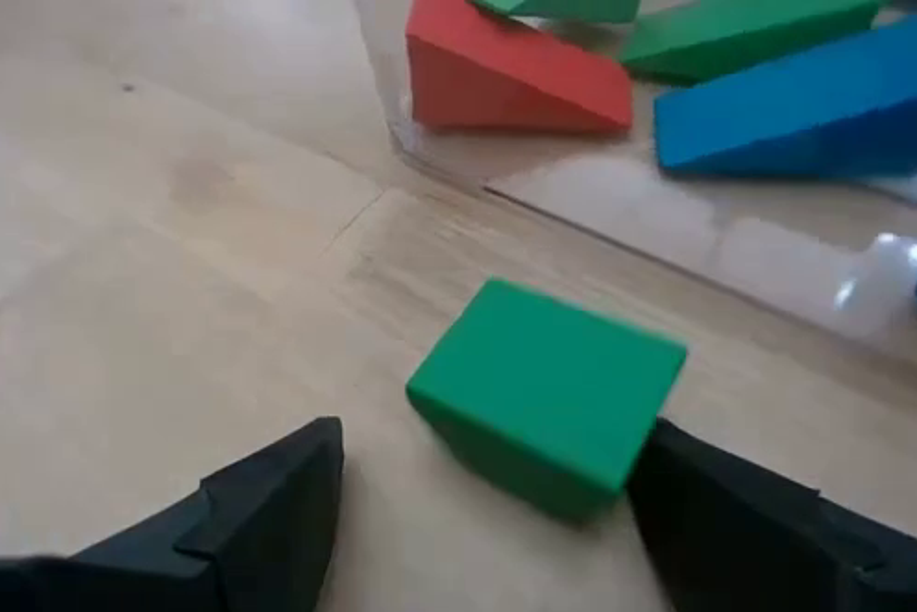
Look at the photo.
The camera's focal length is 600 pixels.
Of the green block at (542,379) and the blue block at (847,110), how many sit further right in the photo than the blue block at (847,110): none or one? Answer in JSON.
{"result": "none"}
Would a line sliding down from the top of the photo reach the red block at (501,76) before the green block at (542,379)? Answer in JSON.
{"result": "yes"}
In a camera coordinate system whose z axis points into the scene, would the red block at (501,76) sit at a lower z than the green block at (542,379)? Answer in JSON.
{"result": "no"}
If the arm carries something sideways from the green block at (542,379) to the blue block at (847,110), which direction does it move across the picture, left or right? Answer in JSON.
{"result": "right"}
